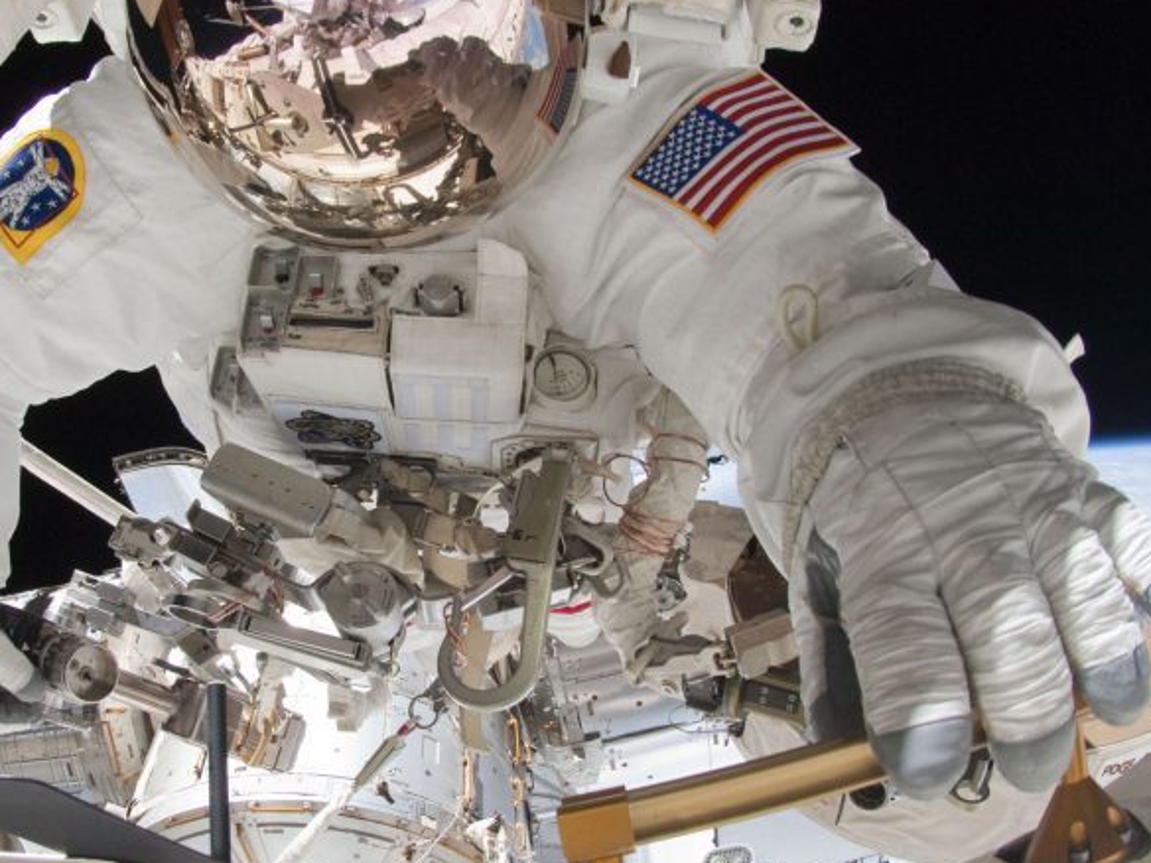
| sensor-to-american flag patch at (732, 146) distance | 1.15 m |
| camera depth of the surface at (381, 552) | 1.26 m |
| the circular shoulder patch at (34, 192) observed depth | 1.23 m |
| depth reading for the metal clamp at (537, 574) | 1.23 m |
| camera depth of the surface at (99, 158) | 1.22 m |
| the astronaut helmet at (363, 62) depth from viewpoint | 1.06 m |
| the surface at (454, 211) vs the white eva glove at (982, 588) nearer | the white eva glove at (982, 588) |
| measured depth of the surface at (272, 826) | 1.53 m |
